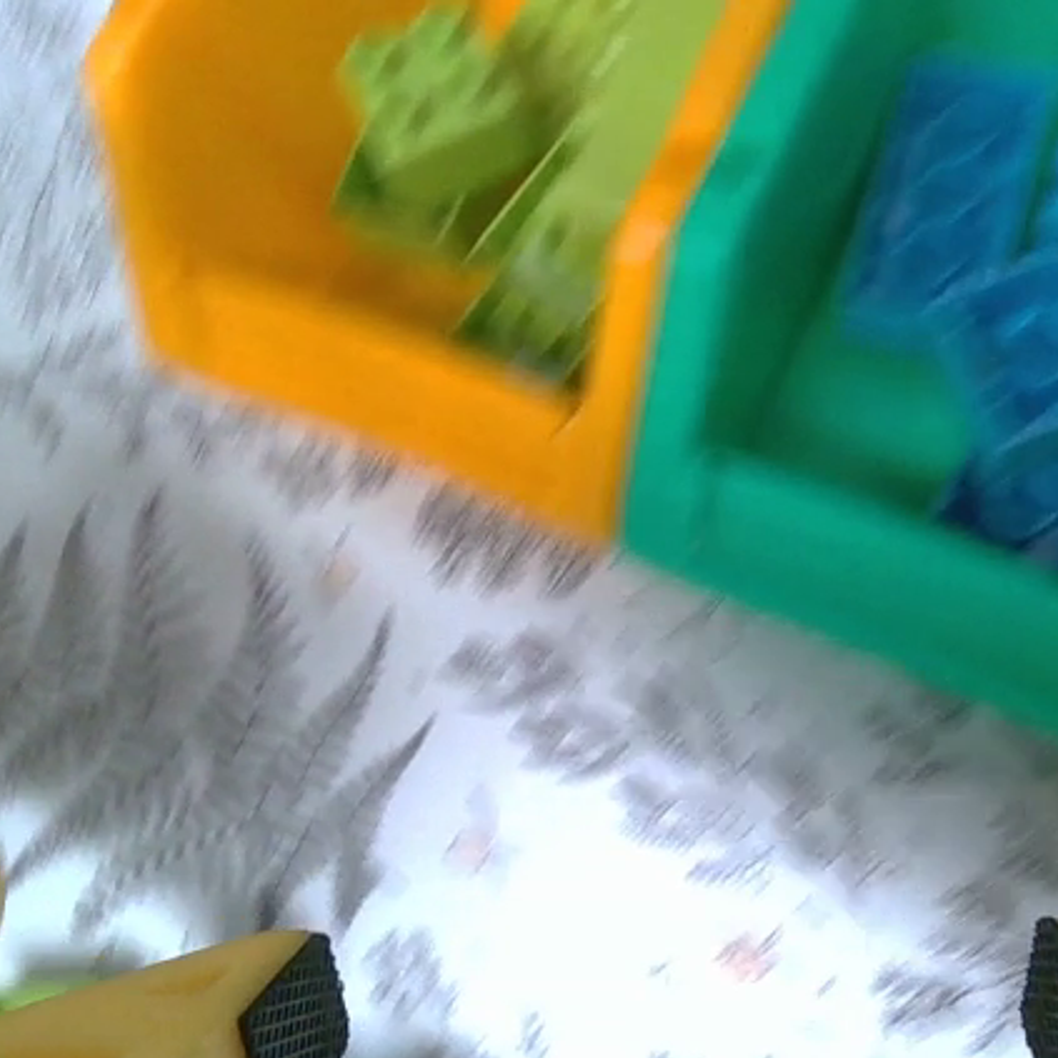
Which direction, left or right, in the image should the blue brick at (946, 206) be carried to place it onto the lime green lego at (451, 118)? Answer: left
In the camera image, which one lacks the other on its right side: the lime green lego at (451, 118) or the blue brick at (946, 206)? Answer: the blue brick
